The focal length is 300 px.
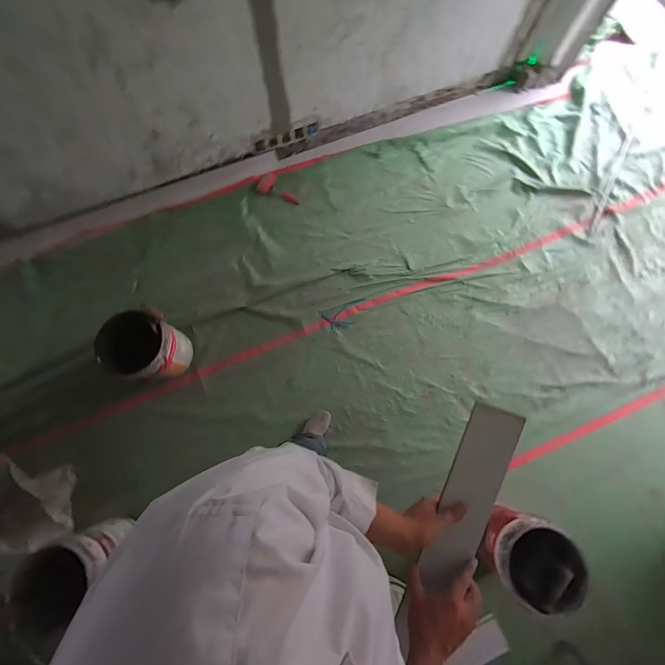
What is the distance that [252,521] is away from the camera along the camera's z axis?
177 millimetres

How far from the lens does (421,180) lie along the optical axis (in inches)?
76.91

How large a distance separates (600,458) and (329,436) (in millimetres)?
1564

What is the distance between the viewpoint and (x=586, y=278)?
71.08 inches

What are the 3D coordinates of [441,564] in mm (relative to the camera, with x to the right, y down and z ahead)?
(207, 439, 563)

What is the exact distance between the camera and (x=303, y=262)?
181.6 cm

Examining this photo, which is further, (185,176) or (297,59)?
(185,176)

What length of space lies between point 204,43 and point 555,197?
2132mm

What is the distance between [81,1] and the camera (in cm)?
113.7

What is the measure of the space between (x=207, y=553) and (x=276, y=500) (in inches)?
2.09

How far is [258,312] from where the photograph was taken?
1.757 metres

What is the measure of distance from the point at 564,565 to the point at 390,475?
72.3 cm

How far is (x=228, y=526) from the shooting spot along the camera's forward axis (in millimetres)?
173

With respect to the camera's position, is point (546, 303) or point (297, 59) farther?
point (546, 303)

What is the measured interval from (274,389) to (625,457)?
2.007 meters

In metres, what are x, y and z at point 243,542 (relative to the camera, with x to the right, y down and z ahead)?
(-0.050, 0.117, 0.166)

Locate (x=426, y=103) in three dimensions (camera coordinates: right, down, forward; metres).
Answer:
(0.657, -1.602, 2.084)

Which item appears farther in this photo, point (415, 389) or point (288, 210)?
point (288, 210)

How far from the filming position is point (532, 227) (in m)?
1.877

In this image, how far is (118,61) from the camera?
4.349 feet

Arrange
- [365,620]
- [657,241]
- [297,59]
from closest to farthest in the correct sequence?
[365,620], [297,59], [657,241]

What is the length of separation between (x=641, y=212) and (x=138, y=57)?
9.634 ft

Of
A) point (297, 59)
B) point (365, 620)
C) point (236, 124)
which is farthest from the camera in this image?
point (236, 124)
